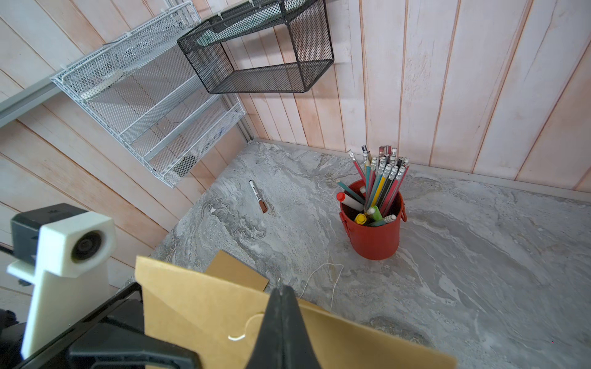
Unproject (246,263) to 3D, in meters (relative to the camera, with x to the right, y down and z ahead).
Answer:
(-0.090, 0.184, 0.497)

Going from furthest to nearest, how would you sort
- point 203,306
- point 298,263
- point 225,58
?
point 225,58, point 298,263, point 203,306

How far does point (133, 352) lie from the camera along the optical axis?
0.129 meters

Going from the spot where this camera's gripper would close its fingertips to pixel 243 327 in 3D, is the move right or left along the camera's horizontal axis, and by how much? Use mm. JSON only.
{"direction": "left", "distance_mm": 24}

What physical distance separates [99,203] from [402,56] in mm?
786

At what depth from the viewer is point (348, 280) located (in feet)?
1.285

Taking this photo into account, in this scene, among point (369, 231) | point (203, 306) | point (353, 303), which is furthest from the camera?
point (353, 303)

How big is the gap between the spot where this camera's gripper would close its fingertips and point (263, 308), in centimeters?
2.5

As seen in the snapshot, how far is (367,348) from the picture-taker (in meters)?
0.096

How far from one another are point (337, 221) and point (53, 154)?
66.8cm

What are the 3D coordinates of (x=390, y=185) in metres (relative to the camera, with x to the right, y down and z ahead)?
(0.161, 0.005, 0.310)

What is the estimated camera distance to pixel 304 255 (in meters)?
0.458

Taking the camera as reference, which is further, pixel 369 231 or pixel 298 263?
pixel 298 263

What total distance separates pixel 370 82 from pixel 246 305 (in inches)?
19.40

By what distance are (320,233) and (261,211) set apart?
19.0 centimetres

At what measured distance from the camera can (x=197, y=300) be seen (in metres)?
0.121

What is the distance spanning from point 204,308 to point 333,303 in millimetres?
323

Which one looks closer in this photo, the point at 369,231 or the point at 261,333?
the point at 261,333

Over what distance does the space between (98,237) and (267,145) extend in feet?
2.196

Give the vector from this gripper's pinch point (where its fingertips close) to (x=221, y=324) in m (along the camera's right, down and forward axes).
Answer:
(-0.037, 0.028, 0.026)

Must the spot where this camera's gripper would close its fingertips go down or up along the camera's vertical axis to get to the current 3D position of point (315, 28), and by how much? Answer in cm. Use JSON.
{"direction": "up", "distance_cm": 32.7}

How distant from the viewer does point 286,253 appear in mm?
476

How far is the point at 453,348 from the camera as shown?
28.9 centimetres

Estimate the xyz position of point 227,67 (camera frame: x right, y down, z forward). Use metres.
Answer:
(-0.167, -0.316, 0.611)

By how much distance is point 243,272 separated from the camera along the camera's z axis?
1.594ft

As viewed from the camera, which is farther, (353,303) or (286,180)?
(286,180)

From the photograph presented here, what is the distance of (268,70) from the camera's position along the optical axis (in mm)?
508
